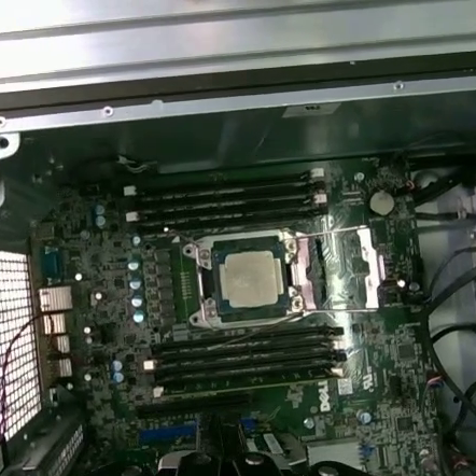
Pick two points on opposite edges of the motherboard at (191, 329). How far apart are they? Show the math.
Physical size ~ 29.8 cm
Endpoints: (42, 333), (416, 325)
Apparent size = sqrt((416 - 42)**2 + (333 - 325)**2) = 374 px
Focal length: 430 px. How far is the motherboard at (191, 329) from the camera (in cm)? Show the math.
Distance from the camera = focal length * physical size / apparent size = 430 * 29.8 / 374 = 34.3 cm
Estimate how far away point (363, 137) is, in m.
0.300
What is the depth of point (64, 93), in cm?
19.7
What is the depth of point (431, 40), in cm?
37.5
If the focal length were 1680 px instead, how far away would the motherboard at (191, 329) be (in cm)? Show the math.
Distance from the camera = focal length * physical size / apparent size = 1680 * 29.8 / 374 = 133.9 cm
